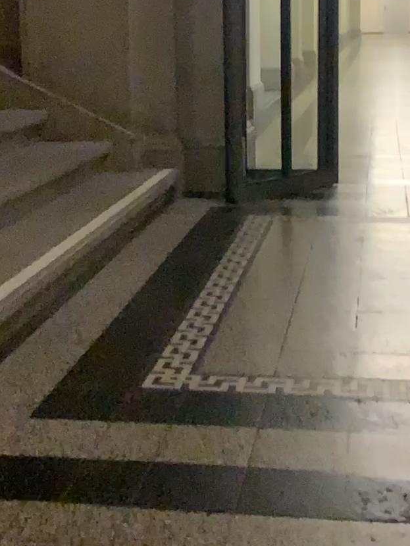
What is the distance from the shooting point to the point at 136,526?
1.95 meters

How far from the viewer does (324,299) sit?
3.36 meters

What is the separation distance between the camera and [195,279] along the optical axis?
361 cm

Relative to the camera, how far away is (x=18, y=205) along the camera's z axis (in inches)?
157

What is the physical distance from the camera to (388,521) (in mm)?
1941

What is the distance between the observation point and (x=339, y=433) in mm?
2337

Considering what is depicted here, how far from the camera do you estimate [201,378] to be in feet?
8.81
